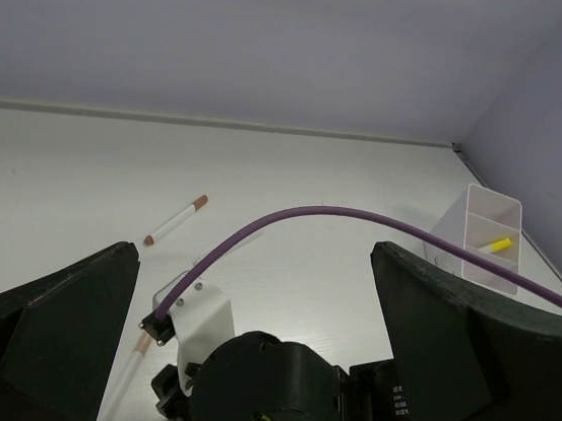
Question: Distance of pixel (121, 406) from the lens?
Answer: 38.1 centimeters, roughly.

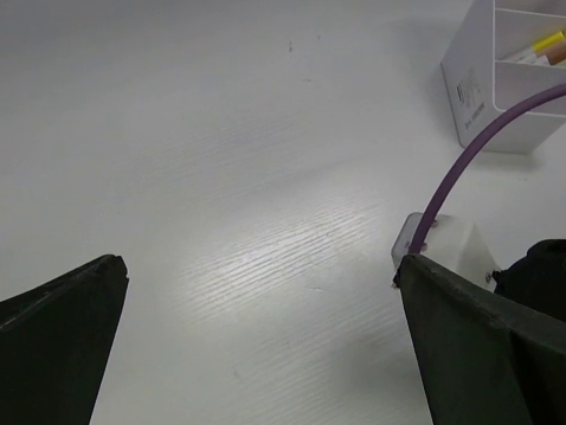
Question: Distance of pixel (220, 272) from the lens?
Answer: 41.5 centimeters, roughly.

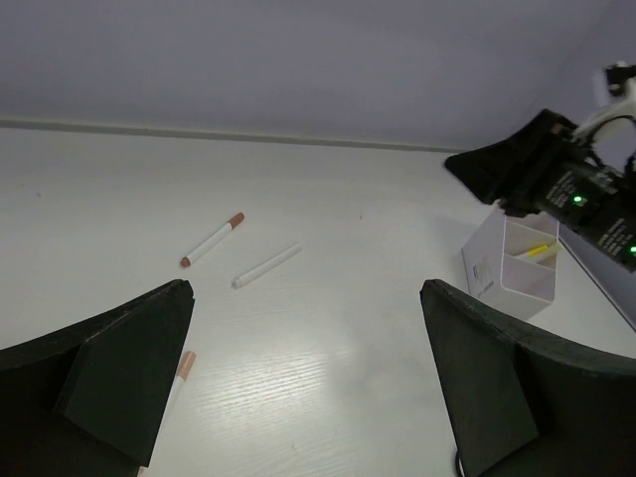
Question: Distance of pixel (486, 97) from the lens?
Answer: 86.6 centimeters, roughly.

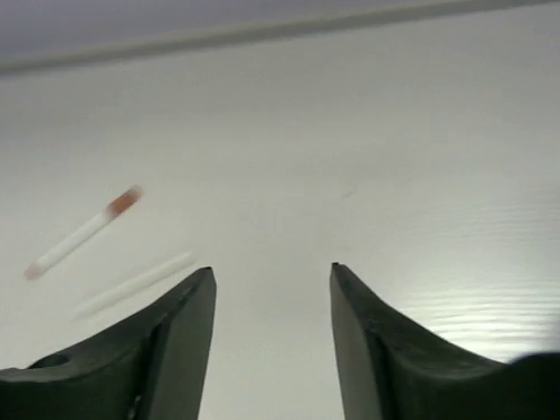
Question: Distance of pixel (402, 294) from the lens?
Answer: 32.9 centimeters, roughly.

